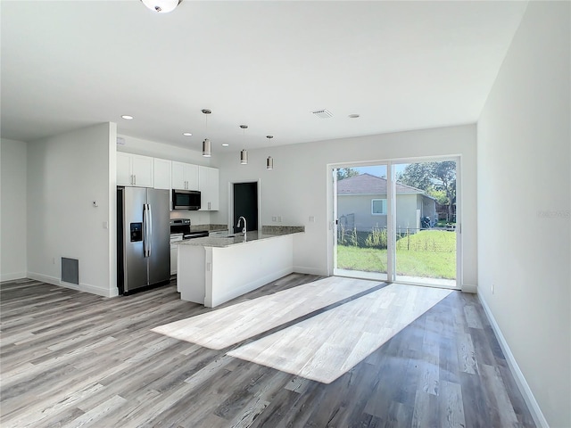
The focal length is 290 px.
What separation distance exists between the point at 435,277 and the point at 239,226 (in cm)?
408

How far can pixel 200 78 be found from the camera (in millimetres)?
2980

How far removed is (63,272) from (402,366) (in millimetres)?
5621

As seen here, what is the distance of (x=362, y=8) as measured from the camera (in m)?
1.95

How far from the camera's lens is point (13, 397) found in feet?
7.01

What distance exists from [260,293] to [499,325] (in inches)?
121

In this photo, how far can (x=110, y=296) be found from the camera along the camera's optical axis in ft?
14.9

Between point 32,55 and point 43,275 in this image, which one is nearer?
point 32,55

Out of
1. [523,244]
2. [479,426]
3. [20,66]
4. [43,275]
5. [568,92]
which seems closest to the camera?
[568,92]

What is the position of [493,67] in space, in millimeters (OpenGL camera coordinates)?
(1982, 1396, -2773)

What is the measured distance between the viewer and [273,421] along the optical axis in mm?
1867

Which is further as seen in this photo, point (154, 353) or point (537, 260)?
point (154, 353)

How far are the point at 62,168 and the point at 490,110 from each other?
6.57 meters

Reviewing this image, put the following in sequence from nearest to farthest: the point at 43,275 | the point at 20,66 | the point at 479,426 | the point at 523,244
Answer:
the point at 479,426 → the point at 523,244 → the point at 20,66 → the point at 43,275

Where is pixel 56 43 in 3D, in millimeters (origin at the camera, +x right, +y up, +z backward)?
(-1841, 1375, -2346)

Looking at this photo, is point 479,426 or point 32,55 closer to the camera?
point 479,426

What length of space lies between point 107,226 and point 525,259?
5.14 metres

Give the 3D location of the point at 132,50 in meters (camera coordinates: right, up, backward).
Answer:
(-1.28, 1.37, -2.44)

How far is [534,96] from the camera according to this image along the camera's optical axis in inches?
74.5

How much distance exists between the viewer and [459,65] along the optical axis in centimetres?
274

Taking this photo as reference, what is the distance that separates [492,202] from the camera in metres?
3.25

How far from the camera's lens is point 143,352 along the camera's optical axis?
2.75m

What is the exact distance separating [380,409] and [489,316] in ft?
7.67
